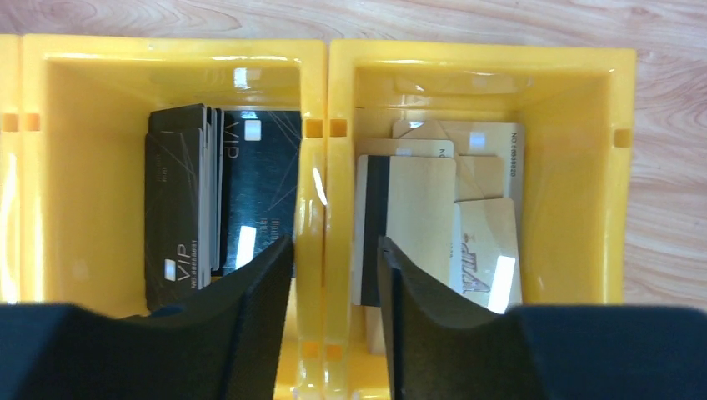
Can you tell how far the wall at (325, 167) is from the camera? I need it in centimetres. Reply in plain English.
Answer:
Somewhere near 13.9 centimeters.
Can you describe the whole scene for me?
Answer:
Two yellow plastic bins sit side by side on a surface with a light wood-grain pattern, seen from above. The left one holds black cards and the right one holds gold-coloured cards. The dark fingers of a gripper reach in from the bottom of the picture.
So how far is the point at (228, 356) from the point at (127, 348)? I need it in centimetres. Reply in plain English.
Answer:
2.9 centimeters or so.
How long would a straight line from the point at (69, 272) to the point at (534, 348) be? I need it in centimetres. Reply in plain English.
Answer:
About 18.4 centimeters apart.
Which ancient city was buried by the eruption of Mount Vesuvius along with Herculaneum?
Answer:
Pompeii
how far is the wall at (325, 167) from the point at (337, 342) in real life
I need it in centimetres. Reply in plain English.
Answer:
Around 7.0 centimeters, point to point.
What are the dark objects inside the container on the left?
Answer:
Black VIP cards
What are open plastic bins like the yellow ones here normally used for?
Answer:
They are used for storing and sorting small items.
